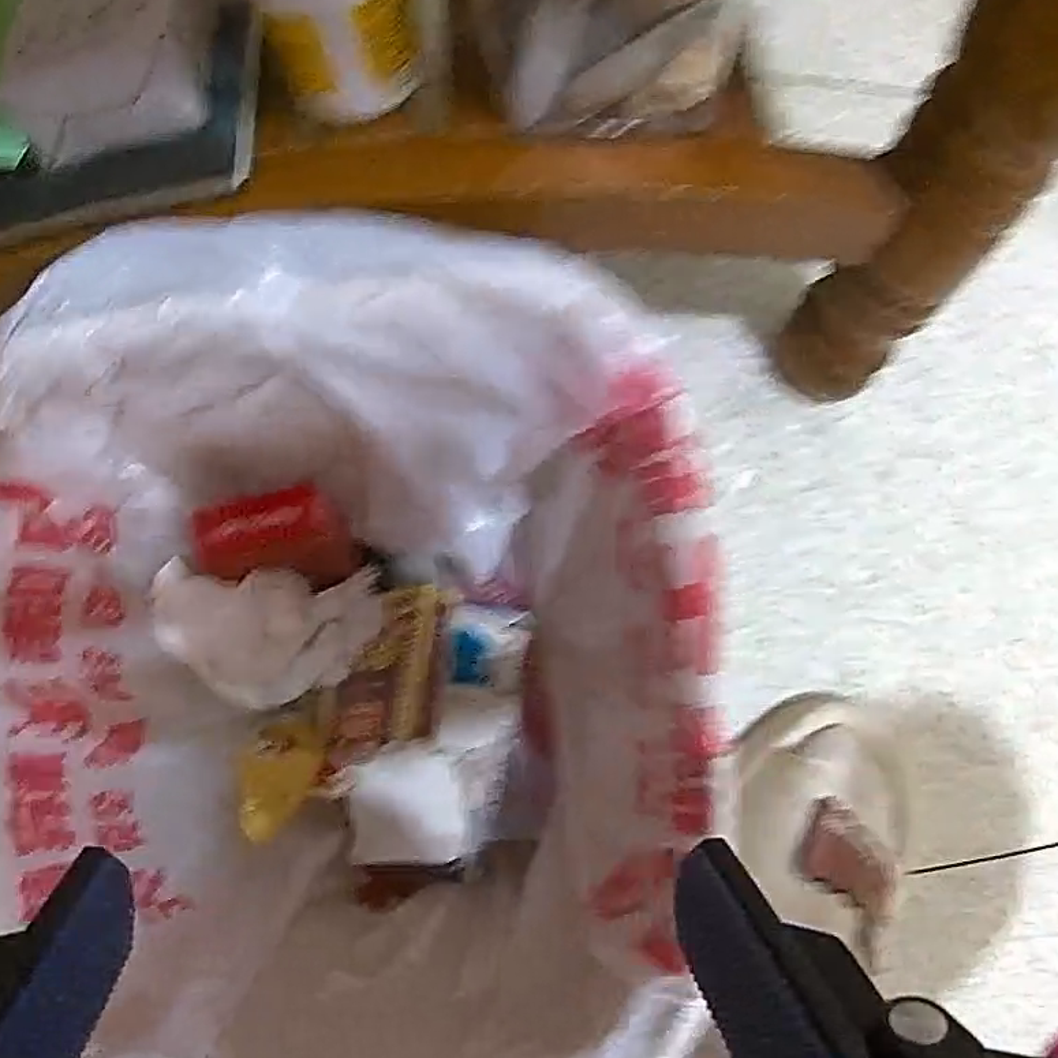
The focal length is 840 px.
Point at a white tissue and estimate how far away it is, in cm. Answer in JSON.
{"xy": [262, 642], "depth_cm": 32.3}
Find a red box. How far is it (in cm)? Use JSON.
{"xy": [286, 530], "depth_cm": 30.7}
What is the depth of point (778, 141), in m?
0.235
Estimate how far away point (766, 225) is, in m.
0.254
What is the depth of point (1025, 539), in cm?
37.0
